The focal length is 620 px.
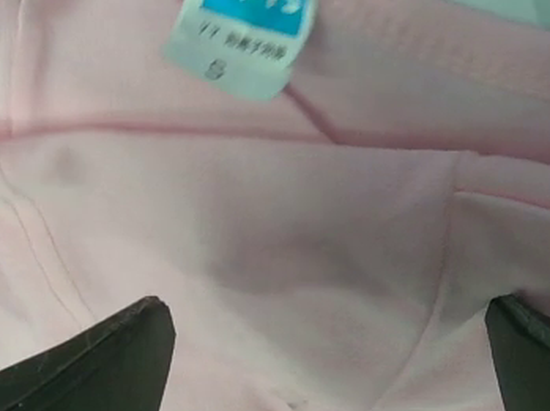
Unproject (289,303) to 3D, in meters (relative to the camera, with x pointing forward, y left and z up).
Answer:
(0.153, -0.004, -0.024)

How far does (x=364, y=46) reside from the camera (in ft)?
0.412

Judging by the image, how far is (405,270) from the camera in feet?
0.459

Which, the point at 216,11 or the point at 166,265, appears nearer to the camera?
the point at 216,11

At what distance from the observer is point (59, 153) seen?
163mm

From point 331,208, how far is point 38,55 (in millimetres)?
80

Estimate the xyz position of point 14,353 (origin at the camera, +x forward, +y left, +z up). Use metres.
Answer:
(0.220, 0.089, -0.051)

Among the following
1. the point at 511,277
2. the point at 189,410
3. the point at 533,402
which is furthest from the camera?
the point at 189,410

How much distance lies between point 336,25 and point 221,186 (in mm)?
47

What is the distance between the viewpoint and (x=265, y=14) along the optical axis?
0.418 feet

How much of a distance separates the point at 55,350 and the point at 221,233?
0.054 meters

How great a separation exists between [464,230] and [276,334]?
56 millimetres

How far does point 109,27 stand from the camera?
0.147m

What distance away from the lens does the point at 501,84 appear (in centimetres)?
11.9

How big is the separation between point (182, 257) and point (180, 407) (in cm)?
5.6

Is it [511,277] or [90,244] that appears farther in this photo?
[90,244]

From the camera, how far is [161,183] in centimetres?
15.5

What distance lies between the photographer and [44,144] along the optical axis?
0.163 m

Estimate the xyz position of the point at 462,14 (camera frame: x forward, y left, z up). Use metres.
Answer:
(0.117, -0.036, 0.037)

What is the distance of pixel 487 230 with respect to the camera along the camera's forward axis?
12.8 centimetres

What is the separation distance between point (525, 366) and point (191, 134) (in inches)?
3.51

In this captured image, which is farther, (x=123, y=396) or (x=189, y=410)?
(x=189, y=410)

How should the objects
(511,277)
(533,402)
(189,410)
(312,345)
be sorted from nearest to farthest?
(533,402) → (511,277) → (312,345) → (189,410)
